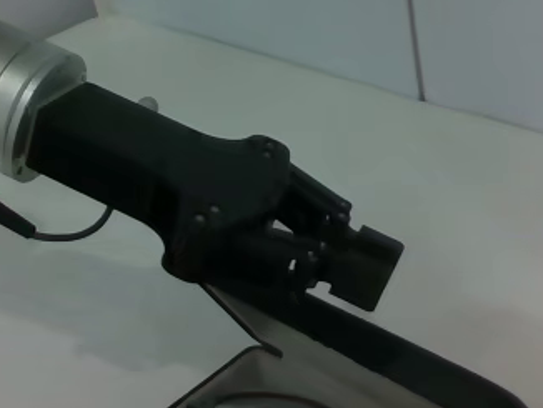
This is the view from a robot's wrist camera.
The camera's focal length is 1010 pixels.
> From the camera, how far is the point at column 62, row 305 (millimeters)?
555 millimeters
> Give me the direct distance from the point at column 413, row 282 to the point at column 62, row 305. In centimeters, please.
19.1 centimeters
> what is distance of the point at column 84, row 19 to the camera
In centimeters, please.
98.2 centimeters
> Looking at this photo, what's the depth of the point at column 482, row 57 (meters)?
0.640 meters
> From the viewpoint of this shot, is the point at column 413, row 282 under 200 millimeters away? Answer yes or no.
No
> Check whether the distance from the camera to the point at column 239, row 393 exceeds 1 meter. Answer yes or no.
No
